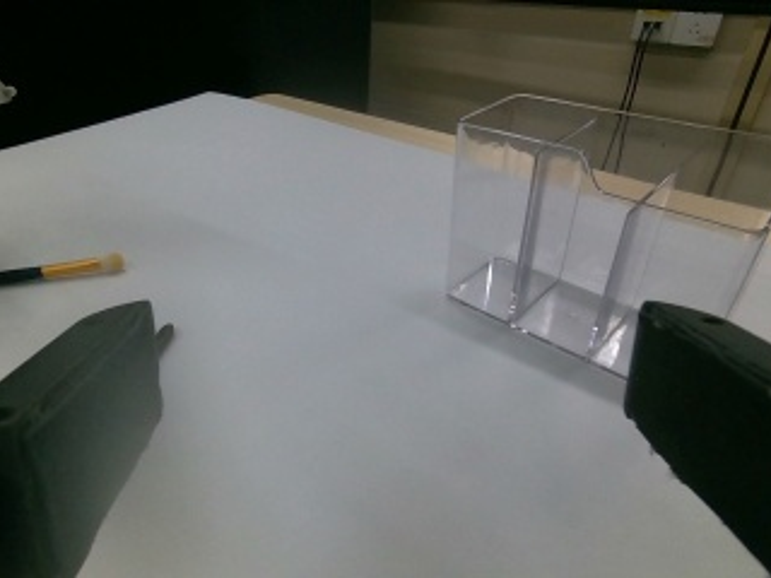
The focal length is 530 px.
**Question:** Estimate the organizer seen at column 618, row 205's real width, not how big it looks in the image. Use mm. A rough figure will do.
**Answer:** ~125 mm

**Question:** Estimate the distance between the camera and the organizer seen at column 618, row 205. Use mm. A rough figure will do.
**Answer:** ~205 mm

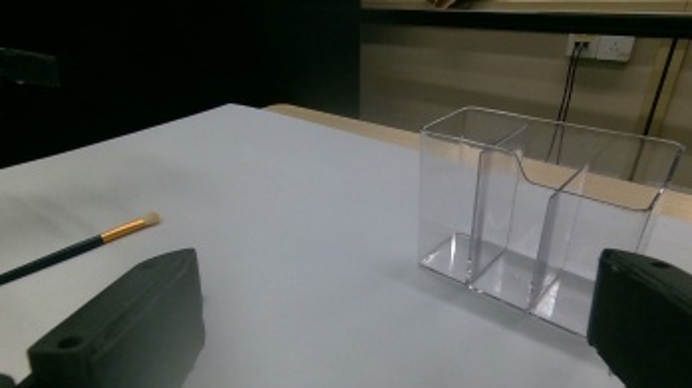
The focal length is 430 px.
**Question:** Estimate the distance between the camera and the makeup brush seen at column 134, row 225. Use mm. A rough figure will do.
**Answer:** ~369 mm

